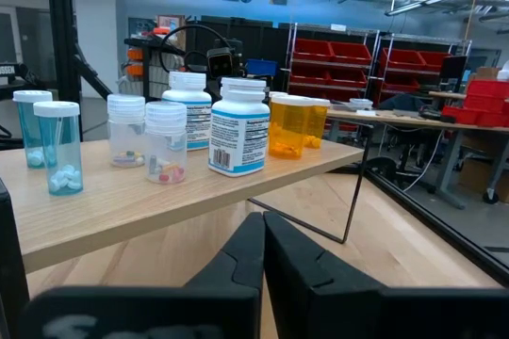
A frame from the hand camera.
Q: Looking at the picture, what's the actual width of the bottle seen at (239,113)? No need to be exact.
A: 5 cm
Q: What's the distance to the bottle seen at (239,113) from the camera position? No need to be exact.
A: 25 cm
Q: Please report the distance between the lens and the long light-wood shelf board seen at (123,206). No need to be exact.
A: 19 cm
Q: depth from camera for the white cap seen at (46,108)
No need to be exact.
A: 19 cm
